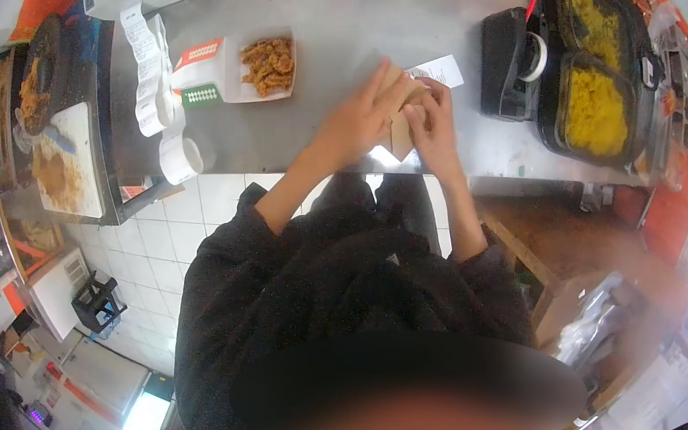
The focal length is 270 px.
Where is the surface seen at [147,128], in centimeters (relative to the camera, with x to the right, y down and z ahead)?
(-36.2, -14.8, 37.2)

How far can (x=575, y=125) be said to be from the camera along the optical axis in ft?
1.170

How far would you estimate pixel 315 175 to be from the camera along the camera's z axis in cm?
34.1

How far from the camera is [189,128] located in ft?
1.470

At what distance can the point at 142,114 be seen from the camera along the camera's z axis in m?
0.358

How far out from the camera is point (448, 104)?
0.331 meters

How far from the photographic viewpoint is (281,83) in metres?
0.372

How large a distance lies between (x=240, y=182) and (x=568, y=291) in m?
1.554

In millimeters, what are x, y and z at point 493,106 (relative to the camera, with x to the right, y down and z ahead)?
(248, -177, 368)

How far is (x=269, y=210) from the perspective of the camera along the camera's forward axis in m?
0.344

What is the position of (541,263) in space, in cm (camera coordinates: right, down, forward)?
(68.6, 18.7, 74.0)

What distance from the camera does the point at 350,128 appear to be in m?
0.331

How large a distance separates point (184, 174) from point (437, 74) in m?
0.470

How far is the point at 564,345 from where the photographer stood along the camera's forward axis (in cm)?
72.8
